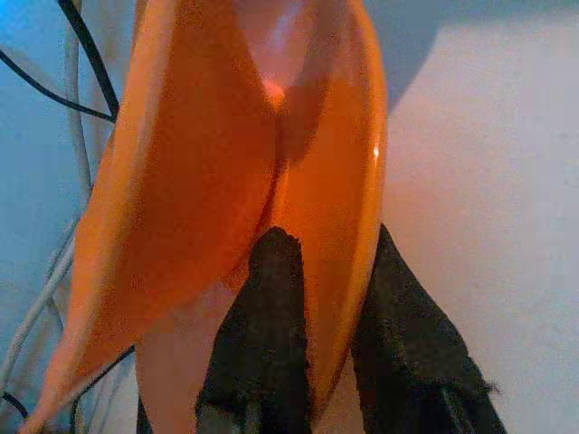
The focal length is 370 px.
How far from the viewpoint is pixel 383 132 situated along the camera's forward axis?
0.07m

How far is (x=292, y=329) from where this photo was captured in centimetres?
6.2

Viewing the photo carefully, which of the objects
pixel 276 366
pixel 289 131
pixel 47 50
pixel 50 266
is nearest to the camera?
pixel 276 366

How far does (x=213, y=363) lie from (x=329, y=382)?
0.02m

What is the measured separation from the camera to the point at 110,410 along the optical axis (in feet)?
0.91

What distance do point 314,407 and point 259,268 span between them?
0.03m

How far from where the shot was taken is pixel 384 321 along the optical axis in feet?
0.20

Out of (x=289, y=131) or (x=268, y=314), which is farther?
(x=289, y=131)

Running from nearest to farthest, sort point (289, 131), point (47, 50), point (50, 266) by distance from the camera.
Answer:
point (289, 131) → point (47, 50) → point (50, 266)

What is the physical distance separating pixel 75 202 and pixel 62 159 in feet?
0.12

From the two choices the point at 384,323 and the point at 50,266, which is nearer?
the point at 384,323

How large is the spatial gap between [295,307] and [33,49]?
0.28 metres

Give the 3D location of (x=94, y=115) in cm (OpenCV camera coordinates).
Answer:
(-14.5, -7.5, 26.6)

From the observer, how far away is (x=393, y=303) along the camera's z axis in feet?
0.21

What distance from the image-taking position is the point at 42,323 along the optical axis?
31.4cm

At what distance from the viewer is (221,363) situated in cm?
6.1

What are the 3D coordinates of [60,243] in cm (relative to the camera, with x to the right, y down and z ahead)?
(-19.0, 2.1, 29.9)

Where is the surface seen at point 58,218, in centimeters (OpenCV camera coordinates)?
(-18.9, 0.1, 29.4)

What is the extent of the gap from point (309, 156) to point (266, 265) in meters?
0.06

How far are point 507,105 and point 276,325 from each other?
10.5 cm

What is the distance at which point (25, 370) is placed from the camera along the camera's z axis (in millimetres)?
320

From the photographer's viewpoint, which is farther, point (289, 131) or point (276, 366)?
point (289, 131)

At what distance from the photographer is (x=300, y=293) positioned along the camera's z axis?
0.07m
